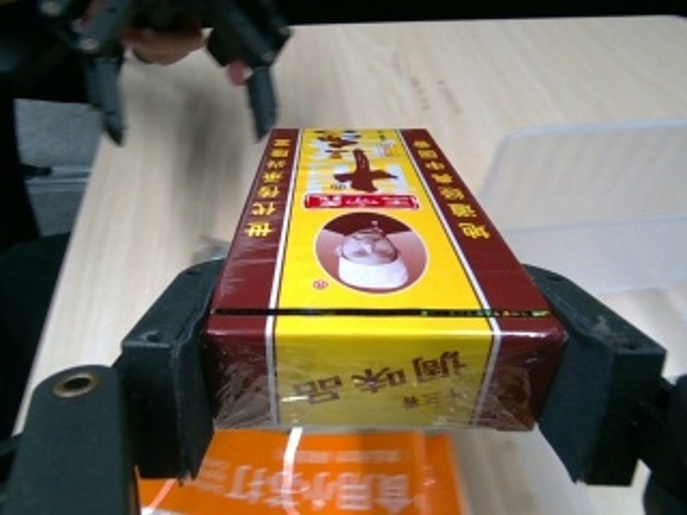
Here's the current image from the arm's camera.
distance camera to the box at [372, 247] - 3.5 in
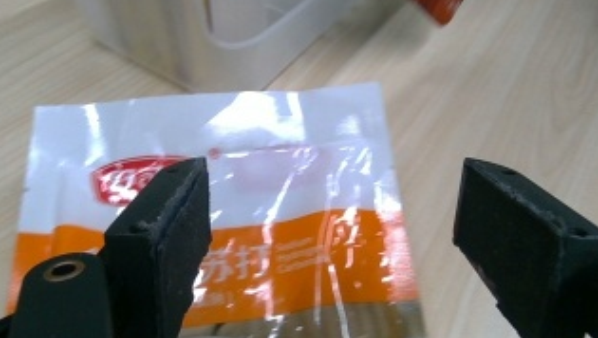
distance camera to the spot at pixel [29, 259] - 5.6 in
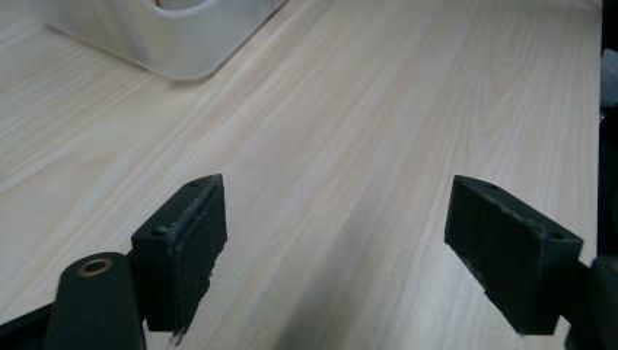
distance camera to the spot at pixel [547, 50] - 10.0 in
